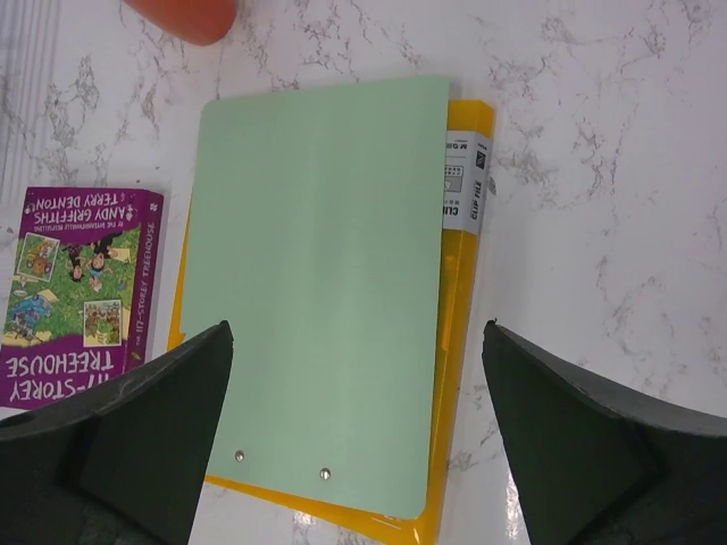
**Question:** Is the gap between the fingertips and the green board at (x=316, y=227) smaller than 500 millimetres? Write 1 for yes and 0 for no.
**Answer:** 1

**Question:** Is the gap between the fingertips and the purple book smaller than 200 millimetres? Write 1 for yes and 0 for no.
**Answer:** 0

